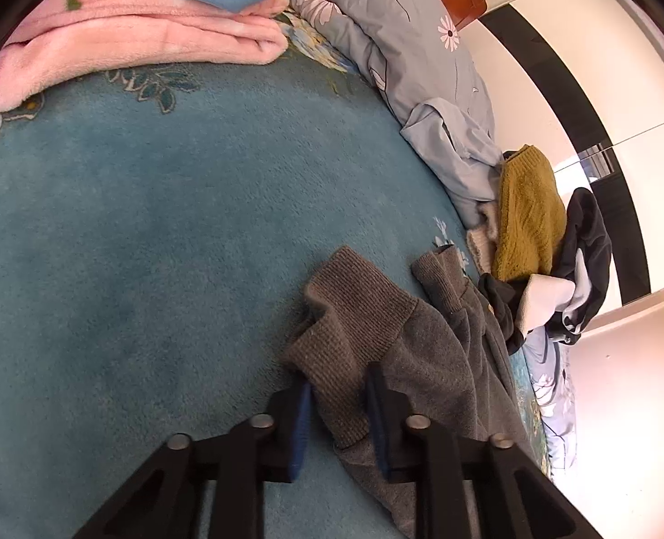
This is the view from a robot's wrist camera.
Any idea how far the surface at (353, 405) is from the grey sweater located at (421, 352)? roughly 2.2 inches
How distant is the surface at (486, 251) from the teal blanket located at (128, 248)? roughly 17.1 inches
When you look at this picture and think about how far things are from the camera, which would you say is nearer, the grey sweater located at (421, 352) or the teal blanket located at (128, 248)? the teal blanket
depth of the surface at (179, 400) roughly 3.4 inches
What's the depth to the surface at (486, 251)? roughly 15.1 inches
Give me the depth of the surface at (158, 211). roughly 4.3 inches
